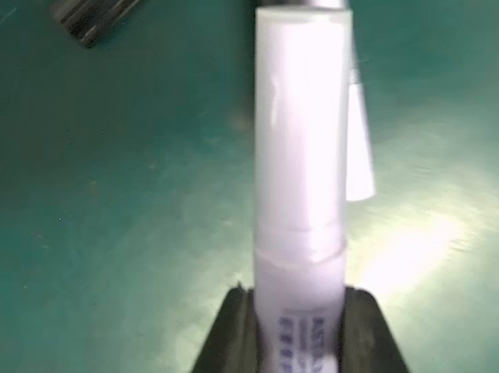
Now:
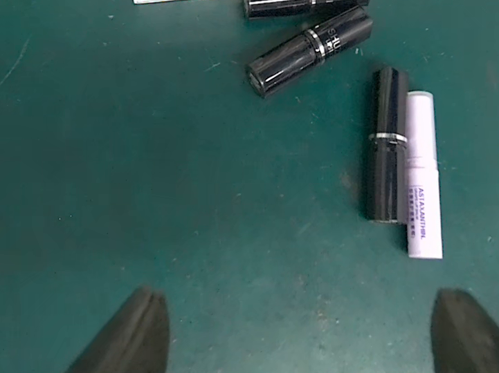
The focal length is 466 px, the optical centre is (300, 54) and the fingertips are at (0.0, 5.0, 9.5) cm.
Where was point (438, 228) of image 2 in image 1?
[367, 160]
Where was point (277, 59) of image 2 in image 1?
out of view
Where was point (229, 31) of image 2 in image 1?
out of view
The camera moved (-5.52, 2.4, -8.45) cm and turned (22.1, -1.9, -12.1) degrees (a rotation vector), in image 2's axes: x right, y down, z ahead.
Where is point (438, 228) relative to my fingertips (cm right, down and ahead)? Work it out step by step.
Match in image 1: (367, 160)
Lens distortion: small
Corrected for the turn = (367, 160) rotated by (-22.1, 1.9, 12.1) degrees = (347, 396)
Shift in y = 396 - 228 = 168 px
Pixels from centre = 396 - 54 = 342 px
Depth = (focal length * move down - pixels from centre * move ahead) / shift = (466 * 2.4 - 342 * (-8.45)) / 168 = (1118.4 - (-2889.9)) / 168 = 4008.3 / 168 = 23.9 cm
Right of the camera ≈ 7.1 cm
Down from the camera ≈ 8.4 cm
From the fingertips = (right, down, depth) - fingertips = (7.1, 8.4, 23.9) - (0.0, 5.0, 9.5) = (7.1, 3.4, 14.4) cm
Is that point where the fingertips would close? no
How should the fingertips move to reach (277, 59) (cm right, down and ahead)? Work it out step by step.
Match in image 1: out of view, so can't triangulate
Depth ≈ 24.6 cm
Right of the camera = (x - centre x) * depth / focal length = (277 - 300) * 24.6 / 466 = -1.2 cm
Down from the camera = (y - centre y) * depth / focal length = (59 - 54) * 24.6 / 466 = 0.3 cm
From the fingertips = (right, down, depth) - fingertips = (-1.2, 0.3, 24.6) - (0.0, 5.0, 9.5) = (-1.2, -4.7, 15.1) cm
Is that point where the fingertips would close? no
